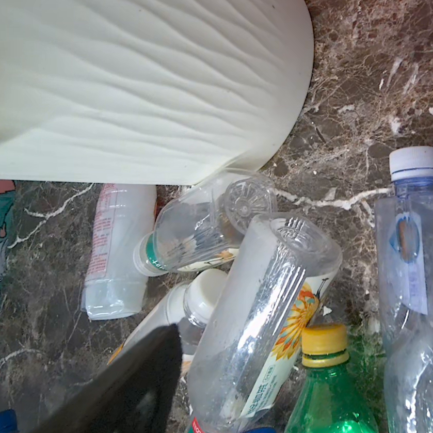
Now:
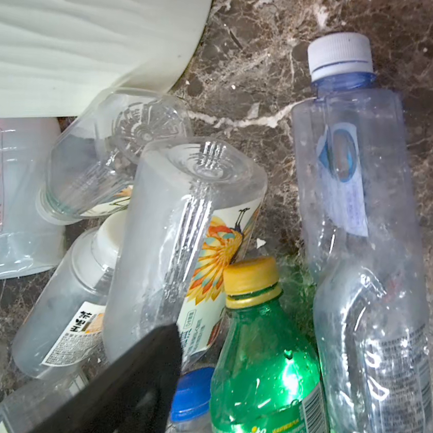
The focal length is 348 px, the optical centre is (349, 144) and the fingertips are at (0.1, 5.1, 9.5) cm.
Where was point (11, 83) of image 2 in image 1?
[158, 162]
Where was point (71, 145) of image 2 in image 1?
[184, 211]
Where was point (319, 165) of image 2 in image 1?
[389, 247]
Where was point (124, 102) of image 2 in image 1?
[231, 179]
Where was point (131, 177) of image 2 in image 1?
[237, 242]
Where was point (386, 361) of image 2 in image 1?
out of view
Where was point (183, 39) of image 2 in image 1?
[278, 131]
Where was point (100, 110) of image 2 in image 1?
[212, 184]
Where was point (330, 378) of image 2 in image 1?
out of view
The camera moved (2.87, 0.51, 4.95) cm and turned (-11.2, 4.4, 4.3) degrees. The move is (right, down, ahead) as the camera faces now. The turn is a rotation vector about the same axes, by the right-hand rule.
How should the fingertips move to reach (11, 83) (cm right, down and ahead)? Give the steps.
In image 1: (158, 162)
Lens distortion: small
Without the rotation = (158, 162) rotated by (11.2, -4.4, -4.3) degrees = (120, 109)
Shift in x = 120 - 11 = 109 px
Pixels from centre = 120 - 349 = -229 px
Depth = (focal length * move right - pixels from centre * move ahead) / shift = (348 * 2.87 - (-229) * 4.95) / 109 = (998.76 - (-1133.55)) / 109 = 2132.31 / 109 = 19.6 cm
Right of the camera: about -19.1 cm
Down from the camera: about -3.2 cm
Offset = (right, down, depth) - fingertips = (-19.1, -3.2, 19.6) - (0.1, 5.1, 9.5) = (-19.2, -8.3, 10.1) cm
Between the fingers? no
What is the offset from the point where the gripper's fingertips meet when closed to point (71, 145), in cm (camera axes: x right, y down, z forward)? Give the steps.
In image 1: (184, 211)
Lens distortion: small
Without the rotation = (184, 211) rotated by (11.2, -4.4, -4.3) degrees = (157, 157)
Shift in x = 157 - 71 = 86 px
Pixels from centre = 157 - 349 = -192 px
Depth = (focal length * move right - pixels from centre * move ahead) / shift = (348 * 2.87 - (-192) * 4.95) / 86 = (998.76 - (-950.4)) / 86 = 1949.16 / 86 = 22.7 cm
Right of the camera = (x - centre x) * depth / focal length = (71 - 349) * 22.7 / 348 = -18.1 cm
Down from the camera = (y - centre y) * depth / focal length = (145 - 144) * 22.7 / 348 = 0.1 cm
Offset = (right, down, depth) - fingertips = (-18.1, 0.1, 22.7) - (0.1, 5.1, 9.5) = (-18.2, -5.0, 13.2) cm
Between the fingers? no
